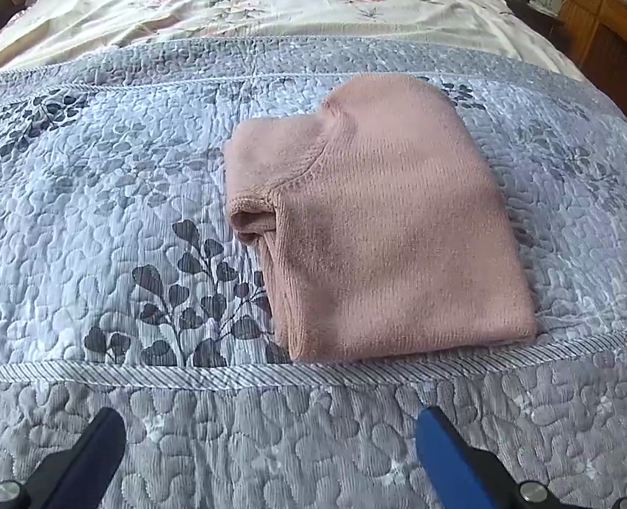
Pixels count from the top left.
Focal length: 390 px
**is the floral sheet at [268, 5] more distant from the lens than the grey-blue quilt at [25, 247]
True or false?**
True.

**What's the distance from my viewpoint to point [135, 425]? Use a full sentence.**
The range from the camera to point [135, 425] is 23.7 centimeters.

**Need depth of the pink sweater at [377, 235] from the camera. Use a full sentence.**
The camera sees the pink sweater at [377, 235] at a depth of 29.8 centimeters.

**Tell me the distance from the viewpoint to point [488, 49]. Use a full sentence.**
The estimated depth of point [488, 49] from the camera is 72.6 centimeters.

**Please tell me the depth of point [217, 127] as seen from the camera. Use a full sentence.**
Along the camera's viewing axis, point [217, 127] is 47.7 centimeters out.

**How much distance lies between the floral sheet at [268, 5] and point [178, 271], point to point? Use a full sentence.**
The 3D distance between the floral sheet at [268, 5] and point [178, 271] comes to 79.7 centimeters.

